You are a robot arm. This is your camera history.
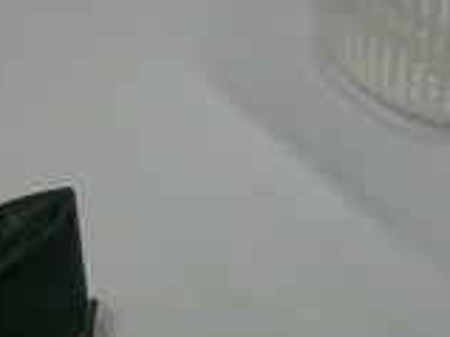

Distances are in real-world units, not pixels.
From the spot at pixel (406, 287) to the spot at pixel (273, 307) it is 42 mm.
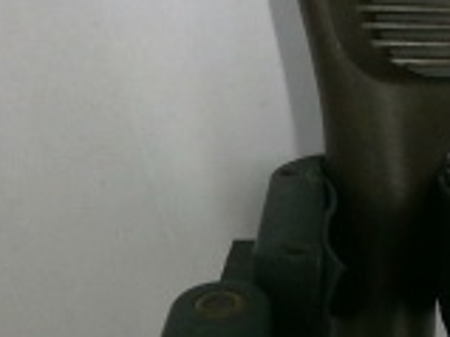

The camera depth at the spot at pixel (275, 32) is 101 mm.
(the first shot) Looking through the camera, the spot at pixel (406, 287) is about 188 mm away.
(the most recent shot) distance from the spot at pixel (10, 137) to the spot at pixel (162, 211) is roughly 27 mm
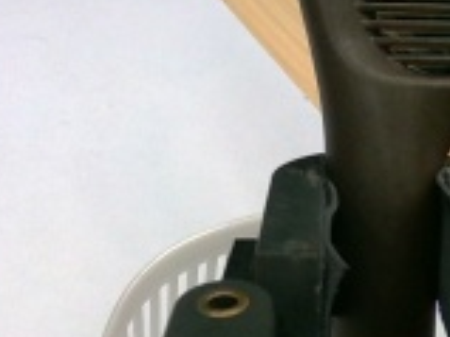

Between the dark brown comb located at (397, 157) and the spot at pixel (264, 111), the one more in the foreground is the dark brown comb located at (397, 157).
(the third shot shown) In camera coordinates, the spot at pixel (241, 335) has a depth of 64 mm.
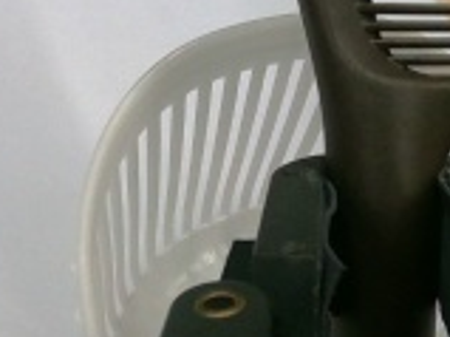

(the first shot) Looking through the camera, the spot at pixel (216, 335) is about 188 mm away.
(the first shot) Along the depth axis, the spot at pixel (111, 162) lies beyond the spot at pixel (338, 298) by 59 mm.
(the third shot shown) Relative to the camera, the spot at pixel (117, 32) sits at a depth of 399 mm.
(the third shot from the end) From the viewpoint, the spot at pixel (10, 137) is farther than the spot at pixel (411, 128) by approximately 27 mm.
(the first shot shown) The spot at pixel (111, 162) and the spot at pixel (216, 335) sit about 89 mm from each other.
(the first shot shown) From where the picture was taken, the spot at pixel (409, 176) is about 219 mm away.
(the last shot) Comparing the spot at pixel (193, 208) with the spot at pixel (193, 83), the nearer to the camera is the spot at pixel (193, 83).
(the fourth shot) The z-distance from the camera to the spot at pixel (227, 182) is 177 mm.
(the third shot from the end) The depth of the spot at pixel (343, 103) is 81 mm.
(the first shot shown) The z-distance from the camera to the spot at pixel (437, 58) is 206 mm.
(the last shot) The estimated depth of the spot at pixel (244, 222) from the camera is 197 mm.
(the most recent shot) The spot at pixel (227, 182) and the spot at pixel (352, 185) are 90 mm apart.
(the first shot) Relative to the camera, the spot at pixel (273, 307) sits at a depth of 192 mm.
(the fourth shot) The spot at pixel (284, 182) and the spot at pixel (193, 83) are 48 mm apart.
